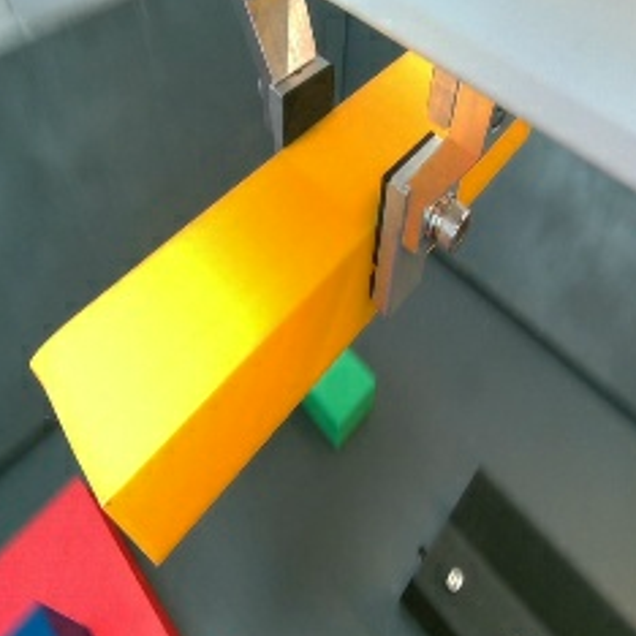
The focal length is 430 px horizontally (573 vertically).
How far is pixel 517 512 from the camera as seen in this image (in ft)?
0.97

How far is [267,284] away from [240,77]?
14.38 inches

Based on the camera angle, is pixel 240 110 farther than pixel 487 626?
Yes

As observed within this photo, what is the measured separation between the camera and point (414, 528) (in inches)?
12.83

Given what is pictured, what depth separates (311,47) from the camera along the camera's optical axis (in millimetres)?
143

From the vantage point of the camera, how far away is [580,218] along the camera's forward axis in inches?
14.50

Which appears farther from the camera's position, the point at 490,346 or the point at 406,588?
the point at 490,346

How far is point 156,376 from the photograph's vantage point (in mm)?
107

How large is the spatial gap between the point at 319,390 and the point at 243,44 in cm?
27.7

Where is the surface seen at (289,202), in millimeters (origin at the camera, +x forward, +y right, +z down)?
(136, -9, -27)

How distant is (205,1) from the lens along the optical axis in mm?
408

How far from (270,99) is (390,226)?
0.178 feet

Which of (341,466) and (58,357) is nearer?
(58,357)

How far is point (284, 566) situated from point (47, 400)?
22.0 cm

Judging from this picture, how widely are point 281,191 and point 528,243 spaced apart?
13.56 inches

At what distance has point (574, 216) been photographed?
371 mm

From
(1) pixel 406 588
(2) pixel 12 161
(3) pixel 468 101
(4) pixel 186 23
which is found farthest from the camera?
(4) pixel 186 23

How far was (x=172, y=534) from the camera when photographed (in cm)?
11.8

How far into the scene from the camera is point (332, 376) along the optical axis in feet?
1.16

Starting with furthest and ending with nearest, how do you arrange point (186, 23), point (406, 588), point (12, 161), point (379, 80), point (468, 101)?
point (186, 23)
point (12, 161)
point (406, 588)
point (379, 80)
point (468, 101)

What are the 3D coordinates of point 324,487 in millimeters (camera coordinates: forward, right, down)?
(339, 6, 102)

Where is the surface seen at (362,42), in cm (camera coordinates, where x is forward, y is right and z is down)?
(46.6, 4.9, -22.6)
